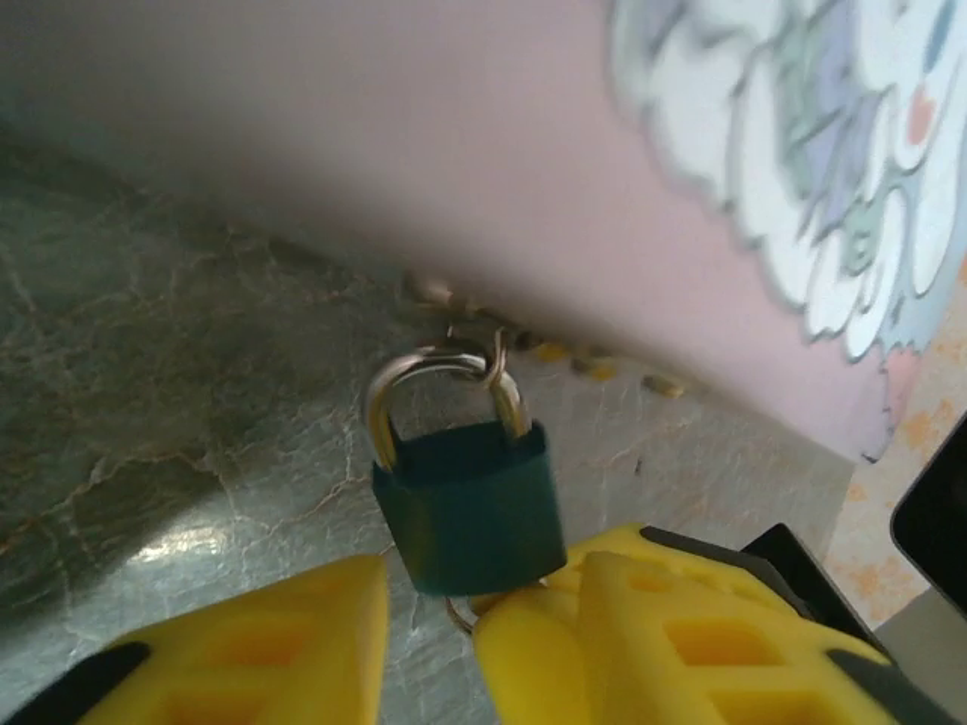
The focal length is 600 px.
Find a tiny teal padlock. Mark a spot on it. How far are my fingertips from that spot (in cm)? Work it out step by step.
Where the fingertips would meet: at (483, 583), depth ≈ 9.4 cm
Tiny teal padlock: at (464, 494), depth ≈ 8.6 cm
Forward = object depth - fingertip depth = 8.6 - 9.4 = -0.8 cm
Right of the fingertips ≈ -0.3 cm
Down from the fingertips ≈ -1.6 cm
Total distance = sqrt(forward^2 + right^2 + down^2) = sqrt((-0.8)^2 + (-0.3)^2 + (-1.6)^2) = 1.8 cm
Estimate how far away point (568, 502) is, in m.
0.181
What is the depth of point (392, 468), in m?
0.089
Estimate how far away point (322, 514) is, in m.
0.118
